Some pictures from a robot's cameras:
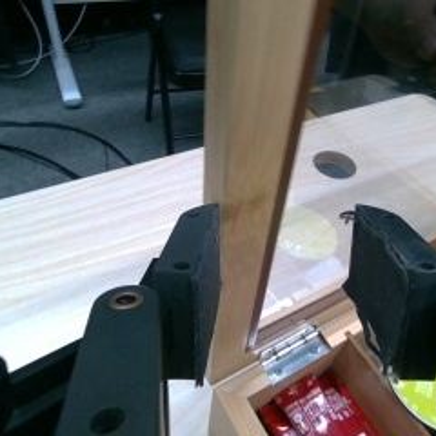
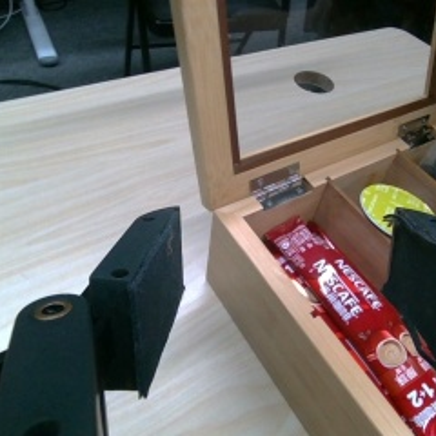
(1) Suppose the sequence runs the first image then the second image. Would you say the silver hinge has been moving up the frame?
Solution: Yes.
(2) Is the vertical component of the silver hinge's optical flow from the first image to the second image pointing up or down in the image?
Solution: Up.
